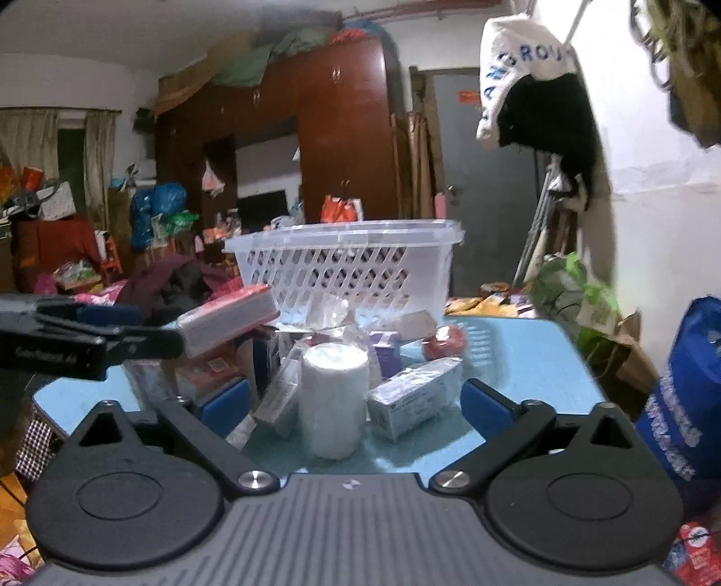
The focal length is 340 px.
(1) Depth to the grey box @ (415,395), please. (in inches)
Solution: 8
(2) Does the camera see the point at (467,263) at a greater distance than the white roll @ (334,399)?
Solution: yes
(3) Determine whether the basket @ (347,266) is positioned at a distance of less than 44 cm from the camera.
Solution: yes
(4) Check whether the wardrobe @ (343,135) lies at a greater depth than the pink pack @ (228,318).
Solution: yes
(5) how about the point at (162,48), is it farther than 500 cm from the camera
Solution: no
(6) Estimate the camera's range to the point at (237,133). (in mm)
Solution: 2692
